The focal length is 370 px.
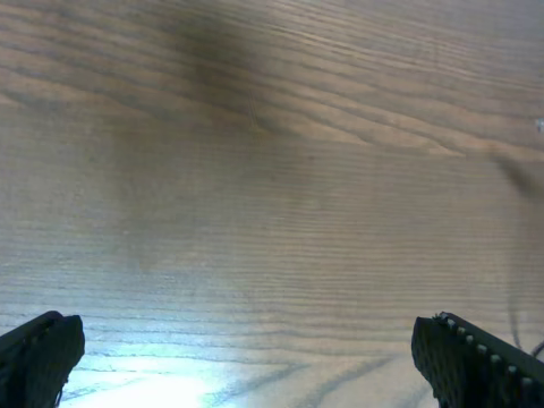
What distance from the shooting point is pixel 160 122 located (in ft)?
0.876

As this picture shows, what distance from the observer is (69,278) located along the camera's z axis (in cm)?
23.7

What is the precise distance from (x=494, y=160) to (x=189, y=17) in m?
0.316

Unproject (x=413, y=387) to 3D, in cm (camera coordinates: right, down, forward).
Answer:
(12.0, 15.6, 31.8)

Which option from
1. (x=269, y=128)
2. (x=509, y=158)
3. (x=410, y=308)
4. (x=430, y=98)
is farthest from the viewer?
(x=509, y=158)

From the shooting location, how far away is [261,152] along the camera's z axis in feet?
0.958

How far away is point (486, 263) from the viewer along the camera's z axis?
0.359 meters

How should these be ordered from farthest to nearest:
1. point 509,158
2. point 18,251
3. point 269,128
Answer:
point 509,158
point 269,128
point 18,251

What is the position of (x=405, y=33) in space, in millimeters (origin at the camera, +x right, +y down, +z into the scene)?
(125, -161, 354)

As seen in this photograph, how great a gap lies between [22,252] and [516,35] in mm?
503

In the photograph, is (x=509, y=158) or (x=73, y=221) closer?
(x=73, y=221)

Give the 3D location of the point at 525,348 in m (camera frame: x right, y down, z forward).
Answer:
(0.243, 0.139, 0.365)

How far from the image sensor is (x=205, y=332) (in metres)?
0.264

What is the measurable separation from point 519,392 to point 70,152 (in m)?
0.263

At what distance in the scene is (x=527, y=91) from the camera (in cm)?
40.2

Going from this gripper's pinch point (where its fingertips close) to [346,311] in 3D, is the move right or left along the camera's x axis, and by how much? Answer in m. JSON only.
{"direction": "right", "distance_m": 0.066}

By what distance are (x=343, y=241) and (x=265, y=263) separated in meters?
0.070

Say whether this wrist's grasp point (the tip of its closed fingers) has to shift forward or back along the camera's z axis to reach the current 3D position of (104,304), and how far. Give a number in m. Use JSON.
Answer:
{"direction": "forward", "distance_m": 0.148}

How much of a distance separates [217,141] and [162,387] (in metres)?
0.181

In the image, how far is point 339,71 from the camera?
0.325m

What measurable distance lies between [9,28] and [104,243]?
160 mm

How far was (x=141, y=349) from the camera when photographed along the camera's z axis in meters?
0.248

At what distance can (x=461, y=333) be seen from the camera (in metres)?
0.082

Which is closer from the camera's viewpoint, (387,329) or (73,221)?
(73,221)

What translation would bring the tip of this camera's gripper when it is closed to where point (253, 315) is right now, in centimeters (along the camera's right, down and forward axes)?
(-0.8, 5.0, 18.2)

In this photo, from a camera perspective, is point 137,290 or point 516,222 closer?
point 137,290

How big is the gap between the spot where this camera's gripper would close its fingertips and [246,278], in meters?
0.185
